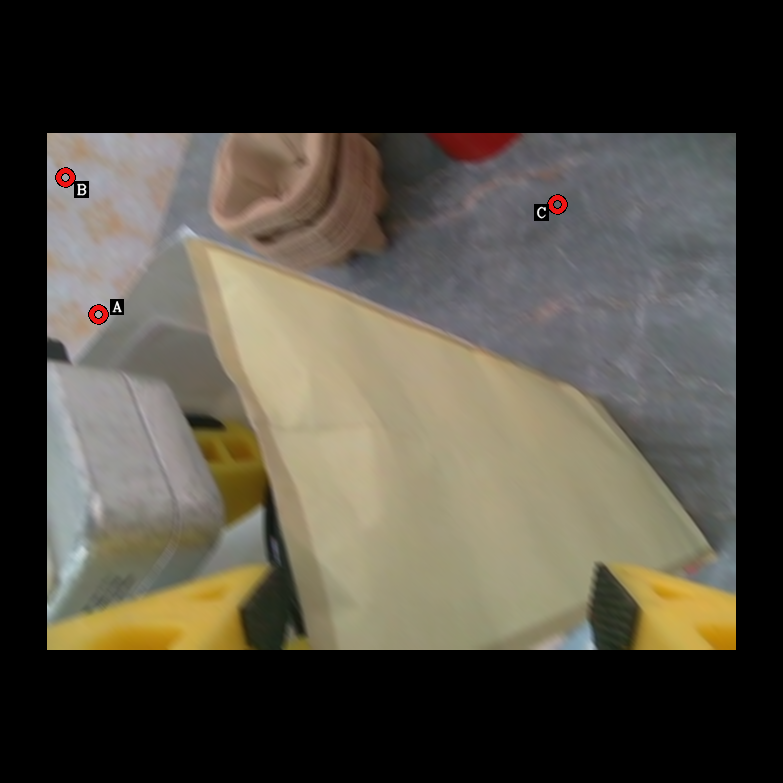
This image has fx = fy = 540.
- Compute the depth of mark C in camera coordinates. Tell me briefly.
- About 14 in.
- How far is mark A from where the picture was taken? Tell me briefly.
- Roughly 30 in from the viewpoint.
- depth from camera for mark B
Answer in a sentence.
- It's roughly 27 in from the lens.
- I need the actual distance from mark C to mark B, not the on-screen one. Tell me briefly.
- Just about 24 in.
